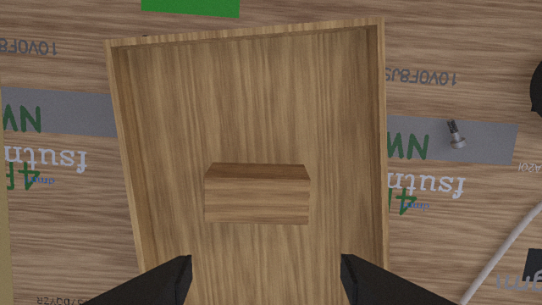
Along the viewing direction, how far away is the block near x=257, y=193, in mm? 261 millimetres.
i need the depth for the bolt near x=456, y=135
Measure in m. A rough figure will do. 0.30 metres.
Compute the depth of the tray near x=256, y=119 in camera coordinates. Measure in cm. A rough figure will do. 30 centimetres.
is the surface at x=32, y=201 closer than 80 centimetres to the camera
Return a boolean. True
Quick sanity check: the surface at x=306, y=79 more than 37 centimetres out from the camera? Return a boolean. False
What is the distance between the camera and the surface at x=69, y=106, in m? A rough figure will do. 0.30 metres.
